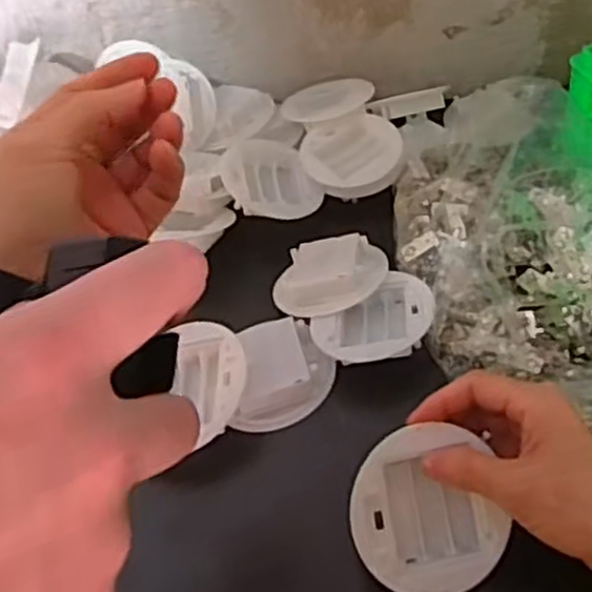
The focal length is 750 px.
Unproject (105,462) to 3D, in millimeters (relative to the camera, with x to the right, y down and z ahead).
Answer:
(-44, 38, 203)

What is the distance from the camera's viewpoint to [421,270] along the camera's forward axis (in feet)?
1.86

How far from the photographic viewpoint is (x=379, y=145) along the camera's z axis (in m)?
0.64

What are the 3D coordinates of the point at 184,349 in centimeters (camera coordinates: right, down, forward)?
(-7.0, 3.1, 53.4)

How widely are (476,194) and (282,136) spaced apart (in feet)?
0.60

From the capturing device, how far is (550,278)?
0.55m

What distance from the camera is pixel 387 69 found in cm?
70.7

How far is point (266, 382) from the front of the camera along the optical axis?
52.5cm

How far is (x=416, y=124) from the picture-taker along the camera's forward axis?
2.228 feet

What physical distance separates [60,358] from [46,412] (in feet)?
0.04

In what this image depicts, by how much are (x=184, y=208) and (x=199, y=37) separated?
0.17 m

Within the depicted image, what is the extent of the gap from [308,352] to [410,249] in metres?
0.11

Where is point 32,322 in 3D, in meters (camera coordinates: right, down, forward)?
(-0.062, 0.004, 0.202)

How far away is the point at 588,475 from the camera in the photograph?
15.13 inches

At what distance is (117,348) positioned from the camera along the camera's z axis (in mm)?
216

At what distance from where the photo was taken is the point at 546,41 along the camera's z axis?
2.252 feet
